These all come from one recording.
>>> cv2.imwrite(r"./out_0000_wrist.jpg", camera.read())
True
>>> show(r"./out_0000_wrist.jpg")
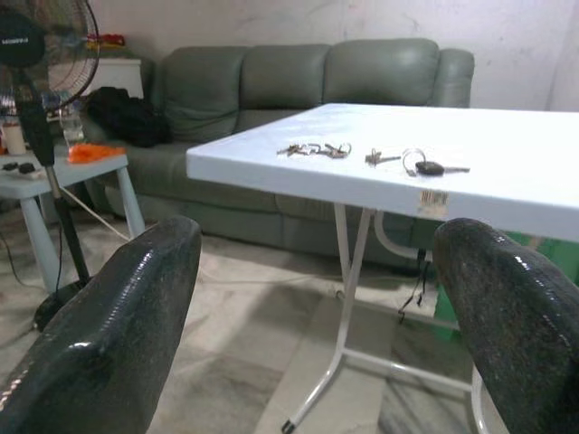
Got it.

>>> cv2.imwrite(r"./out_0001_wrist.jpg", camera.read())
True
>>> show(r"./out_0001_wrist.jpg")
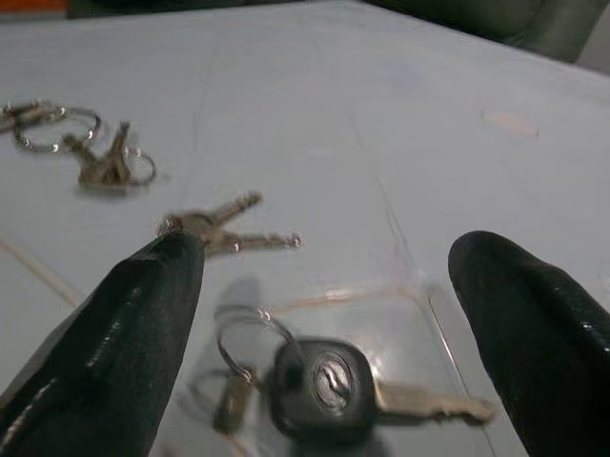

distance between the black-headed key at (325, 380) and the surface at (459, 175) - 18 centimeters
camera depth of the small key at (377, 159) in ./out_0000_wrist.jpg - 55 centimeters
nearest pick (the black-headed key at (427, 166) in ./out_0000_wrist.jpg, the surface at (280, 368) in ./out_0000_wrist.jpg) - The black-headed key at (427, 166) in ./out_0000_wrist.jpg
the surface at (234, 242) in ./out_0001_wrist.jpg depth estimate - 17 centimeters
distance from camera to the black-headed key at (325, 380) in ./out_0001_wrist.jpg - 12 centimeters
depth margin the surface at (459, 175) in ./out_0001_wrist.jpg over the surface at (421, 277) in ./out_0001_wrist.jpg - 8 centimeters
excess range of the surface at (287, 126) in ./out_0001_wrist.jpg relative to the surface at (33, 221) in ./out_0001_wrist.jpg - 10 centimeters
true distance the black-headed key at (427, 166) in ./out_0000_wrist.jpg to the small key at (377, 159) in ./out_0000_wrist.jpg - 8 centimeters
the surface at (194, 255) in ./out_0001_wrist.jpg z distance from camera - 9 centimeters
